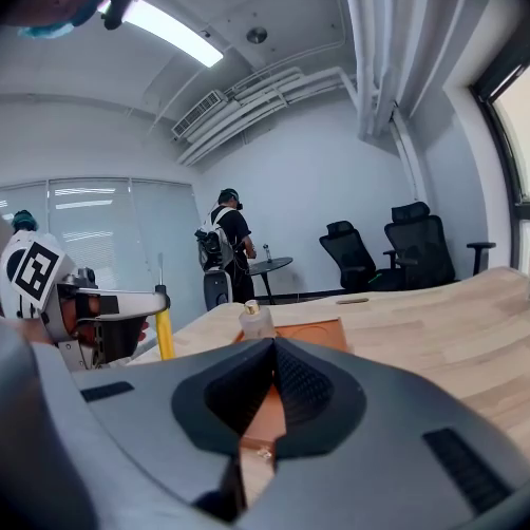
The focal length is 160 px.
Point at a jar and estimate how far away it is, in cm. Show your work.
Pixel: (254, 320)
Endpoints: (241, 323), (271, 316)
Span in the image = √((271 - 241)² + (323 - 316)²) = 31 px
Real span ≈ 6.1 cm
Depth = focal length × real span / span in the image = 160 × 6.1 / 31 = 31.5 cm
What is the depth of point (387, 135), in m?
1.37
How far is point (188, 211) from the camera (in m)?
2.35
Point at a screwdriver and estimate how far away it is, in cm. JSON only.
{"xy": [163, 333], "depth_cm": 15.7}
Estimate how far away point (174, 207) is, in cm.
214.3
